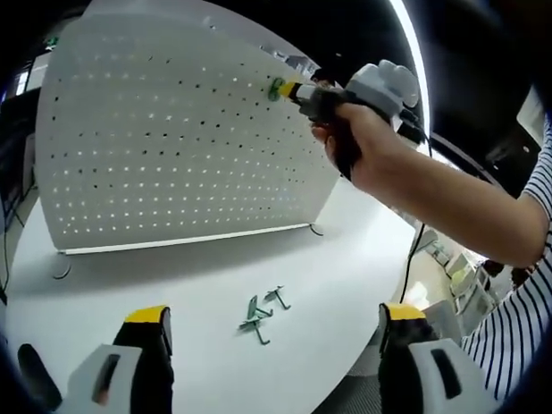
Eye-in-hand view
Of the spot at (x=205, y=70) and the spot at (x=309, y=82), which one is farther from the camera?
the spot at (x=309, y=82)
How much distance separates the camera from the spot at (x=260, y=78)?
about 24.7 cm
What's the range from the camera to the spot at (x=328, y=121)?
about 20.3 cm
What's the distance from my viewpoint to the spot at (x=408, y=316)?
about 6.9 cm
